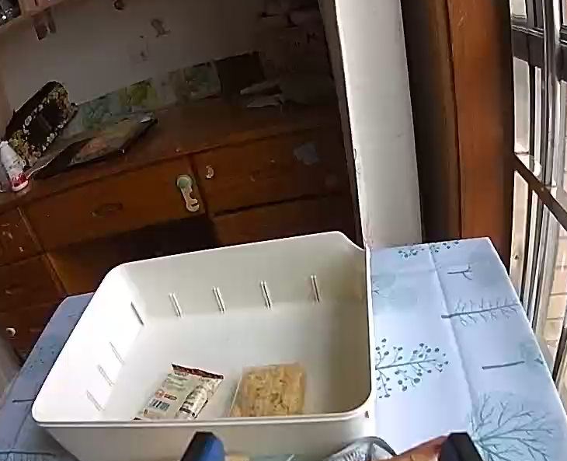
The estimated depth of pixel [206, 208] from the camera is 108.3cm.
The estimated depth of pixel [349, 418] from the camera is 30.1cm.
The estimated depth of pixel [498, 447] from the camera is 33.1cm.
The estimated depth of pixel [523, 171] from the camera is 63.0cm.
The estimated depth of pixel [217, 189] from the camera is 105.7cm.
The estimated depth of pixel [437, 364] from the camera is 42.6cm.
